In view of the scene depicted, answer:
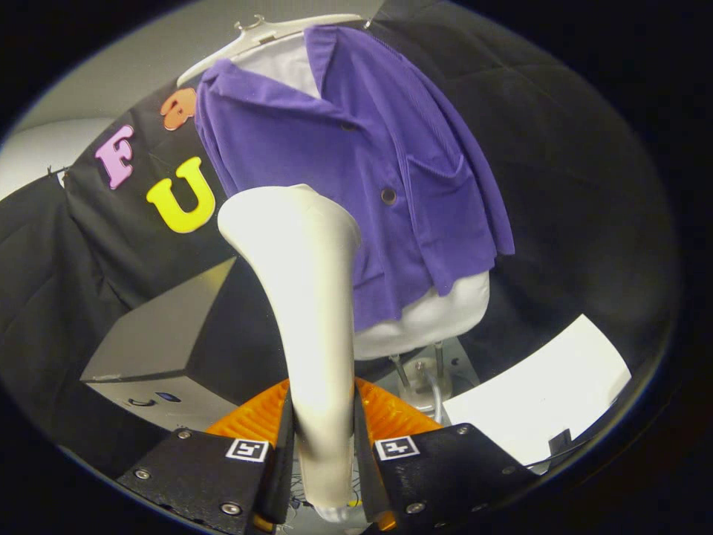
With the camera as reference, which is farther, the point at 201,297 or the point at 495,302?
the point at 495,302

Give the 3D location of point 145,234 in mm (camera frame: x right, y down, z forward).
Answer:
(-907, -184, 762)

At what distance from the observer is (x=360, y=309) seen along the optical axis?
407 mm

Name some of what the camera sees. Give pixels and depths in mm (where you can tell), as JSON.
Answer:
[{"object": "cream-white garment steamer", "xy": [306, 297], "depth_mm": 114}, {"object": "purple corduroy shirt", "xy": [358, 148], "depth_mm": 301}, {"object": "white sheet", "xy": [544, 394]}, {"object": "white hanger", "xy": [261, 33]}, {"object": "white torso form", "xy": [432, 319], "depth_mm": 418}, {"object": "grey box", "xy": [165, 357], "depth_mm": 229}]

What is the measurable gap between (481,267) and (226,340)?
43.2 cm

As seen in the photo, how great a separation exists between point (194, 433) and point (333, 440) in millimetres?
71

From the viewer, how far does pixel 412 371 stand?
99.3cm

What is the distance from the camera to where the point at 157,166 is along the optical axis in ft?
2.227

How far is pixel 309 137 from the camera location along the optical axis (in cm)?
29.5

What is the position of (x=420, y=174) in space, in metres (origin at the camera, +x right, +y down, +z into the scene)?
(0.093, -0.147, 0.308)

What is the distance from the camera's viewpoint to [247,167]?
0.309 m

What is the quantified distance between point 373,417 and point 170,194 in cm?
110.4

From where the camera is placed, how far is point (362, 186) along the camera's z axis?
32.7 cm

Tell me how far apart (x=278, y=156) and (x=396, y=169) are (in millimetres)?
170

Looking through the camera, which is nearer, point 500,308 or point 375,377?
point 500,308

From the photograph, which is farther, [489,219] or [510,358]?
[510,358]

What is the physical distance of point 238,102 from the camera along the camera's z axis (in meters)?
0.250

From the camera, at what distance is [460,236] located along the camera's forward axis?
0.362 m
